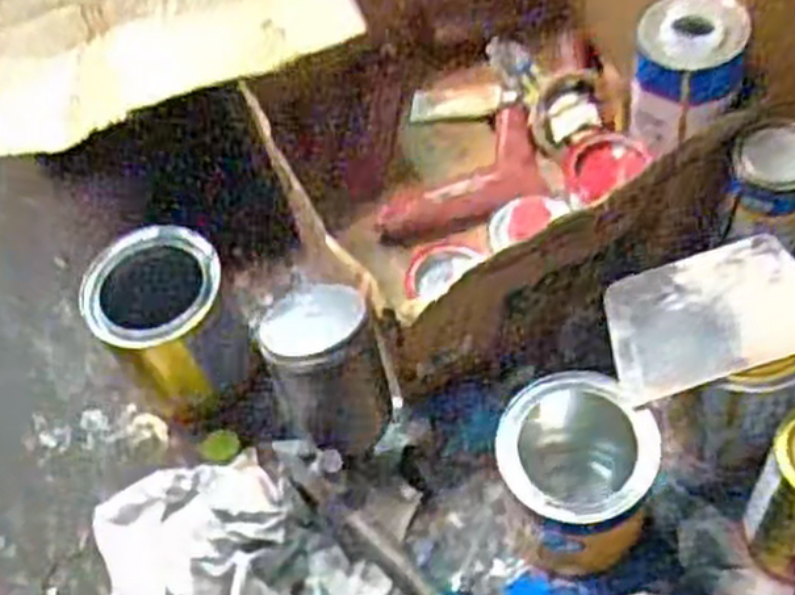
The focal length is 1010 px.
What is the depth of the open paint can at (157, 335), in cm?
81.7
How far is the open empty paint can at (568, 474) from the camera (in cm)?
70.7
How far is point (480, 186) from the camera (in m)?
0.921
